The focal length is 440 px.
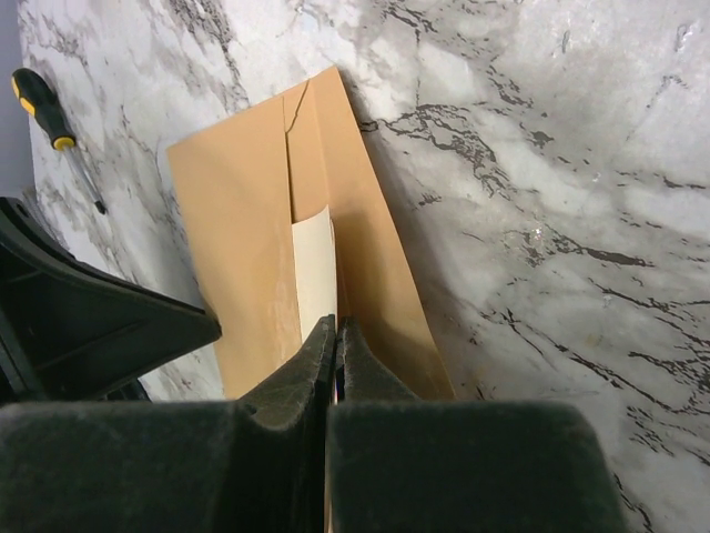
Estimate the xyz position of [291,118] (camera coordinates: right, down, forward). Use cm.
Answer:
(-2.5, -5.6, 16.2)

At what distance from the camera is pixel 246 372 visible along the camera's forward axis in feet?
0.733

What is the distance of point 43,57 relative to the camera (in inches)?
14.75

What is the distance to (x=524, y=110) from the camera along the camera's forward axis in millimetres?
106

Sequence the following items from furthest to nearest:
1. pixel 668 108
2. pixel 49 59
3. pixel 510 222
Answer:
pixel 49 59, pixel 510 222, pixel 668 108

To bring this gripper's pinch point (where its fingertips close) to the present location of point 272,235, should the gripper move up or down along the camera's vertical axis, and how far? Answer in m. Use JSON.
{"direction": "up", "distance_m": 0.034}

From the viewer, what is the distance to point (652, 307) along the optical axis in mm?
96

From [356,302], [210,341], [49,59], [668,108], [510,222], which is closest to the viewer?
[668,108]

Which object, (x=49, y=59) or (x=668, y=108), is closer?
(x=668, y=108)

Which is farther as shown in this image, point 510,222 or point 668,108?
point 510,222

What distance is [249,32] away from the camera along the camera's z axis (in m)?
0.173

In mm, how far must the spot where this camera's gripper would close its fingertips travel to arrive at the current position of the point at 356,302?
11

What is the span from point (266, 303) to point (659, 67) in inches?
6.33

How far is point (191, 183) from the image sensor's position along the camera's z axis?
0.223m

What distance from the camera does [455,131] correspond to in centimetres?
12.0

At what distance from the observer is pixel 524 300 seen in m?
0.114

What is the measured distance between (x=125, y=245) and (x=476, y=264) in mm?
292

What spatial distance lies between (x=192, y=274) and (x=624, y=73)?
230 mm

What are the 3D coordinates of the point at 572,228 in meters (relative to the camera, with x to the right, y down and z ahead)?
(0.051, -0.010, 0.103)

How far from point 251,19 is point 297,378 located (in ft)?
0.485

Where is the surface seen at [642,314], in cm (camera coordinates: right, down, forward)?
(6.4, 1.0, 9.7)

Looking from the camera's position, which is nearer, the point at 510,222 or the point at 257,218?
the point at 510,222

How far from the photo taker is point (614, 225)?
98mm

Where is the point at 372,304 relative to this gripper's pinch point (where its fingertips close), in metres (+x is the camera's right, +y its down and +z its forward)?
(0.011, -0.007, 0.000)

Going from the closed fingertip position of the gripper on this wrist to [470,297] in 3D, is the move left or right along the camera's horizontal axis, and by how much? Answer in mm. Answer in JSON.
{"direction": "right", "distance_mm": 38}

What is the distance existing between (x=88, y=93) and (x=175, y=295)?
17.2 cm
